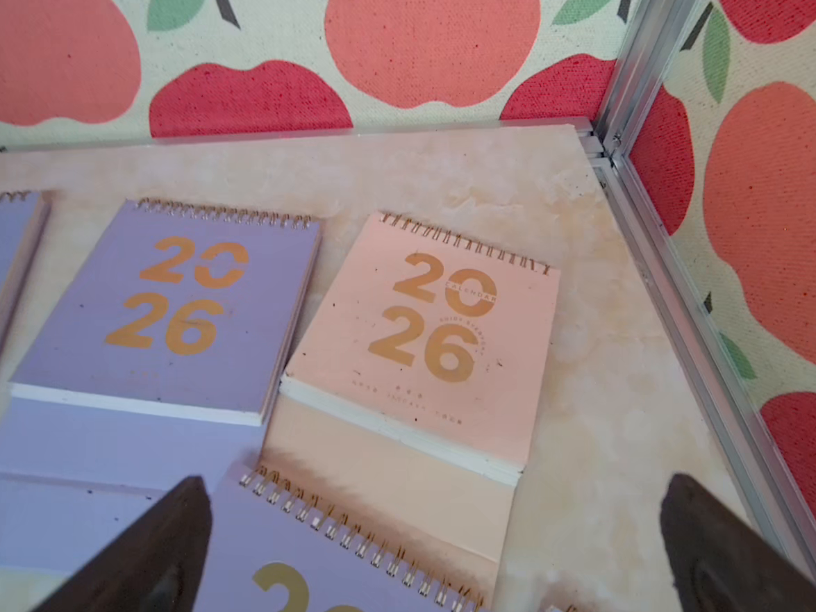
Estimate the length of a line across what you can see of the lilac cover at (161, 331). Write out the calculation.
Physical span ~ 12.4 cm
Endpoints: (153, 401), (176, 215)
Span in pixels = sqrt((176 - 153)**2 + (401 - 215)**2) = 187 px
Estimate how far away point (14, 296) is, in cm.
29.4
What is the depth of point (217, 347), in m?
0.283
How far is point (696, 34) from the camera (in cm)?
39.4
